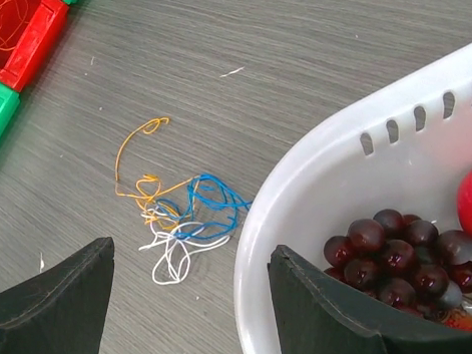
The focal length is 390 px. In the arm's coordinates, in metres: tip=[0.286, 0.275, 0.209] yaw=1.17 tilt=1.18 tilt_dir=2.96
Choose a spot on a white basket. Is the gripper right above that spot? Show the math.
White basket: at (326, 185)
Going straight down, the gripper lands at: (232, 262)
Error right in the image ≈ 0.044 m
Error up in the image ≈ 0.037 m
Image right, in the arm's axes = (cos(yaw), sin(yaw)) = (cos(1.17), sin(1.17)) = (0.390, 0.921)
Image up, in the arm's axes = (-sin(yaw), cos(yaw)) = (-0.921, 0.390)
Move = error right × image right + error up × image up = 0.044 × (0.390, 0.921) + 0.037 × (-0.921, 0.390) = (-0.017, 0.055) m
Target = tip + move = (0.286, 0.275) + (-0.017, 0.055) = (0.269, 0.330) m
Distance to move = √((-0.017)² + 0.055²) = 0.058 m
Lined up (within 0.02 m)? 0.058 ≥ 0.02, so no
